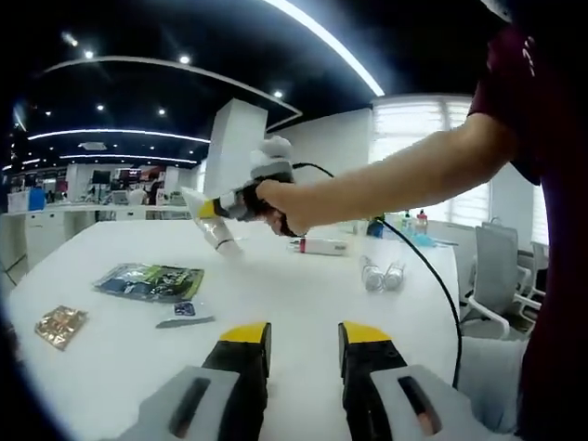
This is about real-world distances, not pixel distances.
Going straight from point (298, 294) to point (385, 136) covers 286.0 cm.
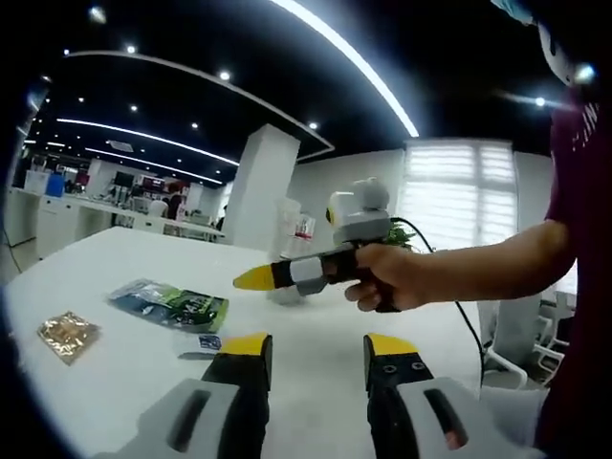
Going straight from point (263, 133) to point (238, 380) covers 322.9 cm.
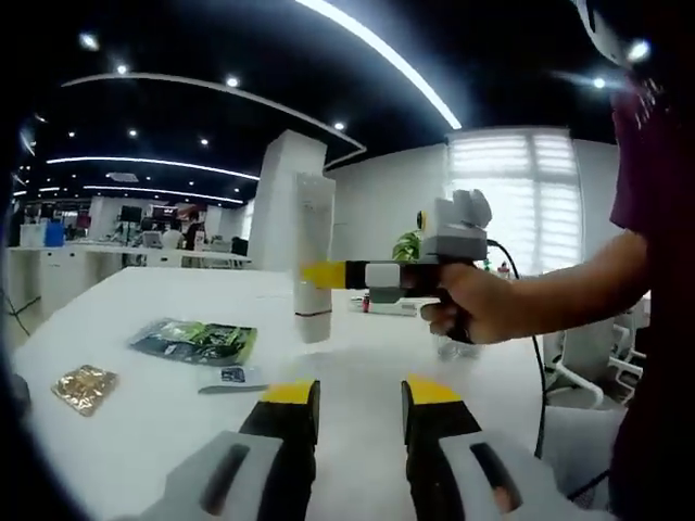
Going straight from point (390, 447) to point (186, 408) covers 14.0 cm.
